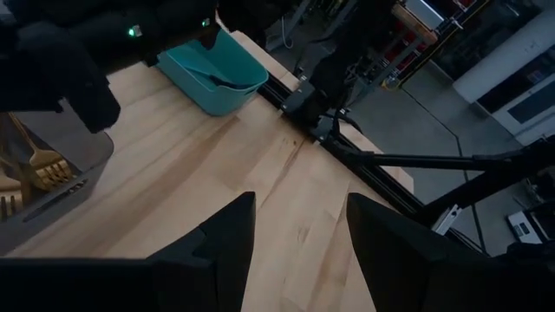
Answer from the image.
Question: What's the remaining forward stroke to the slim gold utensil at [48, 172]?
Answer: Approx. 16.3 centimeters

Question: What's the sideways correction so the jaws line up with the slim gold utensil at [48, 172]?
Answer: Left by 24.5 centimeters

